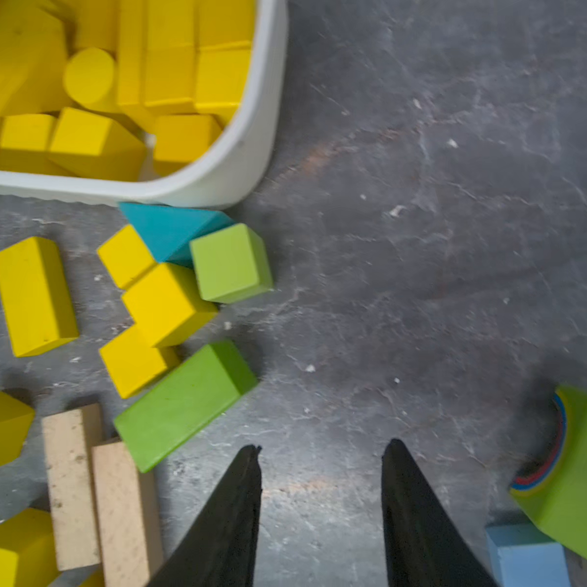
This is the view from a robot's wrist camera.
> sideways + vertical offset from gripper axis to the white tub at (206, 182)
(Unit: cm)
4.9 left, 6.1 up
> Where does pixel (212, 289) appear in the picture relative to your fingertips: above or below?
above
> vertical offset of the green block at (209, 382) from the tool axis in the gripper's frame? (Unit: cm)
2.2 down
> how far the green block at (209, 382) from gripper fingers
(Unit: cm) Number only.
8.2
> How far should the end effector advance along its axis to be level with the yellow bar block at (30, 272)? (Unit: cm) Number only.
11.0
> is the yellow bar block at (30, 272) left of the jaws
yes
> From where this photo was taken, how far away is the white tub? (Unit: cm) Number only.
14.3
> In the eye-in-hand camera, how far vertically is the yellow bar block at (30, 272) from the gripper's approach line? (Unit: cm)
0.8 up
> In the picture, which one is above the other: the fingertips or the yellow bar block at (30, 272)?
the yellow bar block at (30, 272)
